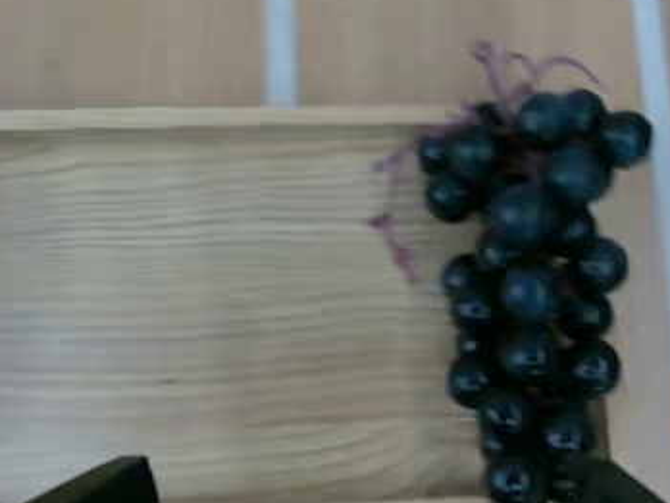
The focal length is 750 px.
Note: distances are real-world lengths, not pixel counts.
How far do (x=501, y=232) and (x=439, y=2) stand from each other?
0.14m

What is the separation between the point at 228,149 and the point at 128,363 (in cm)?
9.2

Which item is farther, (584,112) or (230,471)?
(230,471)

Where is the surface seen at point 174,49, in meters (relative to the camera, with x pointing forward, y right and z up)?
(0.336, -0.067, 0.086)

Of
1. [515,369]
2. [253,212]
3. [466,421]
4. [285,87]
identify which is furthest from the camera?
[285,87]

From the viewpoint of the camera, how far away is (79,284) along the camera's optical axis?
0.31 meters

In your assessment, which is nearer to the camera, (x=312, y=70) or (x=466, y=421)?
(x=466, y=421)

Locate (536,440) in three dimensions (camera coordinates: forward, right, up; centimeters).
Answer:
(23.7, 6.6, -6.2)

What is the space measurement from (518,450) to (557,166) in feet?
0.31

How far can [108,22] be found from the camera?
1.121ft

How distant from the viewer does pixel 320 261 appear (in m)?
0.30

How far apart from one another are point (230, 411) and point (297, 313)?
0.04 m

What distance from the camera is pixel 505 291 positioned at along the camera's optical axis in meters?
0.24

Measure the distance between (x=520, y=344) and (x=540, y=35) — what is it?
0.505 ft

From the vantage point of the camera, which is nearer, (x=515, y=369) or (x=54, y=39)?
(x=515, y=369)

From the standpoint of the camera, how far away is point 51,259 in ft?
1.02

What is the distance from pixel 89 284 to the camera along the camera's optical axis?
12.08 inches

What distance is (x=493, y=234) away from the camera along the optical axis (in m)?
0.25

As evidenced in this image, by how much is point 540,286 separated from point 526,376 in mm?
30

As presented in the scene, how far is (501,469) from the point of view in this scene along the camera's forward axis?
0.23m

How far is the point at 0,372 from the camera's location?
30.2cm

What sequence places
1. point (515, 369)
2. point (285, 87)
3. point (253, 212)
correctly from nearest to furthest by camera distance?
point (515, 369), point (253, 212), point (285, 87)

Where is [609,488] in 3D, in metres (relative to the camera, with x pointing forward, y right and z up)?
(0.095, 0.037, -0.032)
